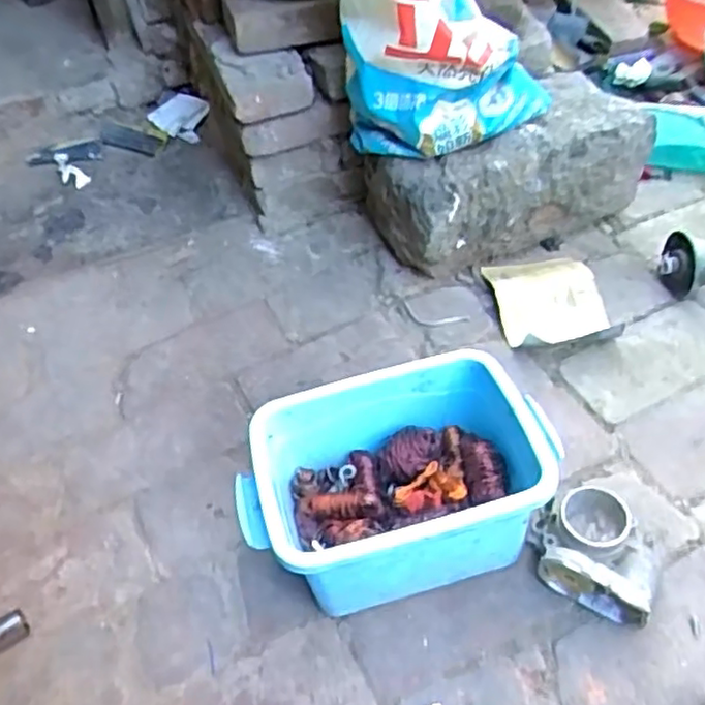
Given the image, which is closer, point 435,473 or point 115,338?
point 435,473

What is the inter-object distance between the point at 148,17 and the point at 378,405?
2.904ft

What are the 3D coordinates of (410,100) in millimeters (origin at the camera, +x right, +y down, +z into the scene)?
(70, -302, 846)

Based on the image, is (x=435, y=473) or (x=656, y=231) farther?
(x=656, y=231)

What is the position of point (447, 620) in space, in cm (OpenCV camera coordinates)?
(9.4, 26.6, 69.7)

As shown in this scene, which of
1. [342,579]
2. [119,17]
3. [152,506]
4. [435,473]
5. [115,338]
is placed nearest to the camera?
[342,579]

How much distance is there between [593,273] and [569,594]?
445 millimetres

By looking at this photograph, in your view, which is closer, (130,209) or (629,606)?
(629,606)

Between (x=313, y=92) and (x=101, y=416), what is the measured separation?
52.1 centimetres

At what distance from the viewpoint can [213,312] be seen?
1028mm

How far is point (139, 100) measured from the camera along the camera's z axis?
130.9cm

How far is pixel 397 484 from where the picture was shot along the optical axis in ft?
2.389

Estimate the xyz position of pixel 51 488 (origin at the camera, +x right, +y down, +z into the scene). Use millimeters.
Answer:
(-365, 165, 853)

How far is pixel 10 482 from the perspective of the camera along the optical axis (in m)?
0.870

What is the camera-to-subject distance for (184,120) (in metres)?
1.287

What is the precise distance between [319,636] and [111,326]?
1.838ft

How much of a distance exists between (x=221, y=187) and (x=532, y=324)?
0.584 metres

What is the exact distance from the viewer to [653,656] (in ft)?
2.129

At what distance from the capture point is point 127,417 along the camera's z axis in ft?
3.023

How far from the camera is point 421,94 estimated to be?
0.837 meters

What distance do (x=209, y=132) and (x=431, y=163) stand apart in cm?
55.8

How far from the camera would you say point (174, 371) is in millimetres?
949

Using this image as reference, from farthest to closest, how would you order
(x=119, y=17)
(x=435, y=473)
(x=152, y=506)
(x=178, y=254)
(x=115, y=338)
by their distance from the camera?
(x=119, y=17) > (x=178, y=254) > (x=115, y=338) > (x=152, y=506) > (x=435, y=473)
